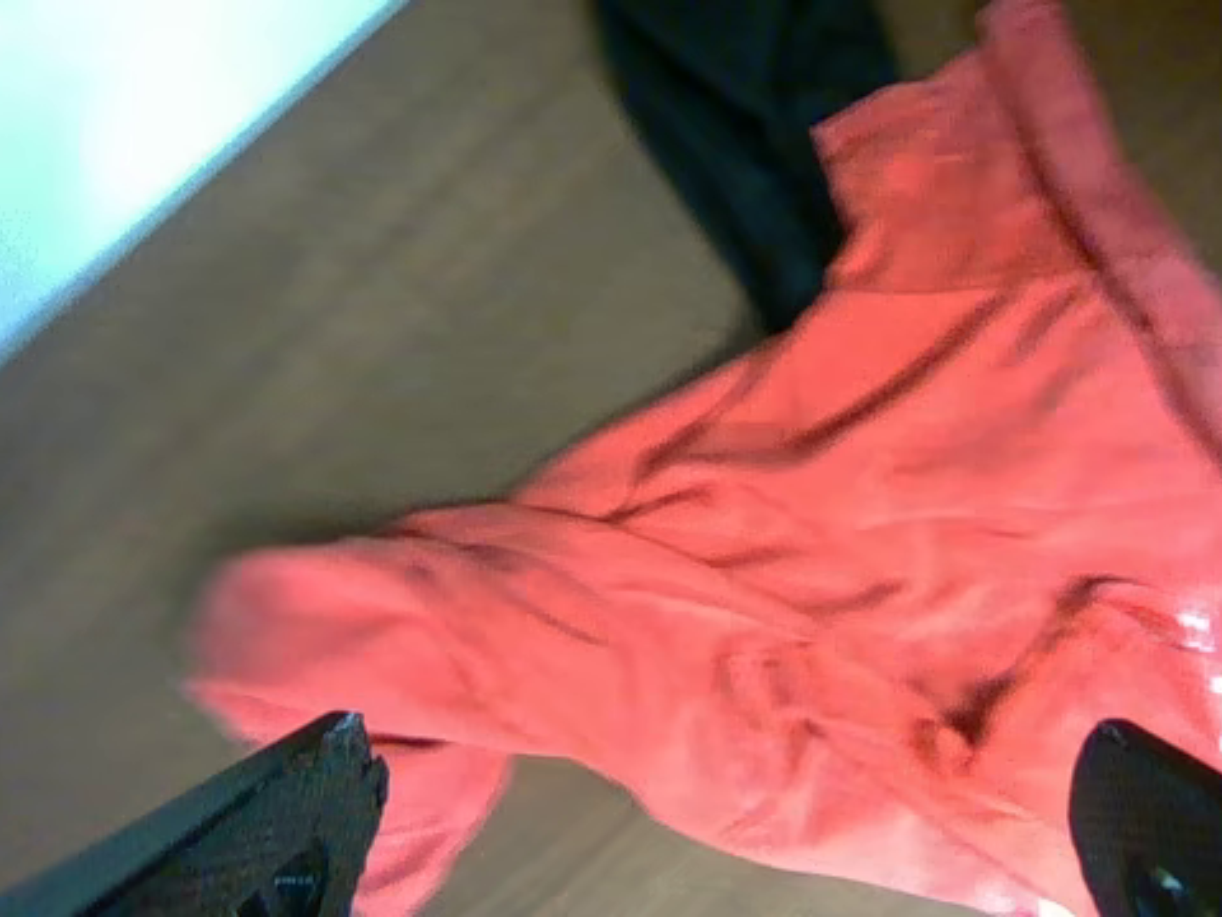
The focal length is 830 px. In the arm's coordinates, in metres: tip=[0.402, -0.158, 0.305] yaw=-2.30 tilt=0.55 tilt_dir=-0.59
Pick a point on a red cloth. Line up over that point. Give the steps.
Red cloth: at (981, 526)
Spot straight below the gripper: (780, 602)
Gap right in the picture ≈ 0.092 m
Gap up in the picture ≈ 0.037 m
Picture right, in the arm's axes = (cos(yaw), sin(yaw)) = (cos(-2.30), sin(-2.30)) = (-0.666, -0.746)
Picture up, in the arm's axes = (-sin(yaw), cos(yaw)) = (0.746, -0.666)
Move = gap right * picture right + gap up * picture up = 0.092 * (-0.666, -0.746) + 0.037 * (0.746, -0.666) = (-0.034, -0.093) m
Target = tip + move = (0.402, -0.158) + (-0.034, -0.093) = (0.368, -0.251) m
Length of the move = sqrt((-0.034)^2 + (-0.093)^2) = 0.099 m
Already lined up (within 0.02 m)? 0.099 >= 0.02, so no
